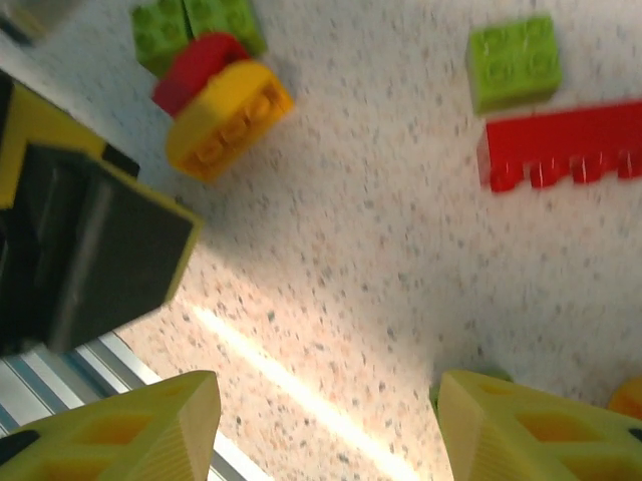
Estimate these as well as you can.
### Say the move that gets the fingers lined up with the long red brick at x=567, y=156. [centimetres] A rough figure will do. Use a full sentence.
The gripper is lined up with the long red brick at x=567, y=156 once it moves 9 cm right and 4 cm up.

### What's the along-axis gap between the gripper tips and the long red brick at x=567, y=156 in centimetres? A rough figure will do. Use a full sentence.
To be level with the long red brick at x=567, y=156, the gripper must still advance 7 cm.

